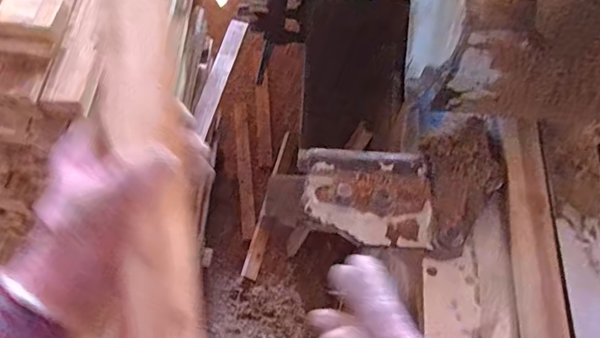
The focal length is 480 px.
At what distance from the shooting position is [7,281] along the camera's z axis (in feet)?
0.94

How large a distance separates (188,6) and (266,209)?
721mm

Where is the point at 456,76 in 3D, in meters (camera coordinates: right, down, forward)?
(0.159, -0.094, 0.513)

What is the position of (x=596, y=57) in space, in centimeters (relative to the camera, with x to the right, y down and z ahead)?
(27.3, -10.2, 47.2)

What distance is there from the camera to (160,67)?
0.33 m

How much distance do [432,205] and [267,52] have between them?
1.707 ft

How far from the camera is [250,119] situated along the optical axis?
1625mm

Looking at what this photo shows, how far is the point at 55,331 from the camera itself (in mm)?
298

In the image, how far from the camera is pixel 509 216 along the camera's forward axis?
0.57 metres

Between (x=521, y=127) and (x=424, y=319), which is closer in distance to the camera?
(x=424, y=319)

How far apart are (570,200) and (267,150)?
1.09m

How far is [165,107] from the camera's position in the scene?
0.33m

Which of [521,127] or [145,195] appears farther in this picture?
[521,127]

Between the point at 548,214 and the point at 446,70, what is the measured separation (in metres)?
0.20

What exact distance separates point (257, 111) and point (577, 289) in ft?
4.03

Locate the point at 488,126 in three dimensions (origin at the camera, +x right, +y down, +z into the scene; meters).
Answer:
(0.240, -0.054, 0.640)

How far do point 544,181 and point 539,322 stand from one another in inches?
6.52

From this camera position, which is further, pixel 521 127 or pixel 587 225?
pixel 521 127

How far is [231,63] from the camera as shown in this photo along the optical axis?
1.07m

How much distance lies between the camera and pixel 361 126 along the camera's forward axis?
1095 millimetres

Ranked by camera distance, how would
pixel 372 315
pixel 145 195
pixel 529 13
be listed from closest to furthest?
1. pixel 145 195
2. pixel 372 315
3. pixel 529 13

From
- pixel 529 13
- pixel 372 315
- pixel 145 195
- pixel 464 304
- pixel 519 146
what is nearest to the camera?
pixel 145 195

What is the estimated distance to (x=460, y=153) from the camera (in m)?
0.59
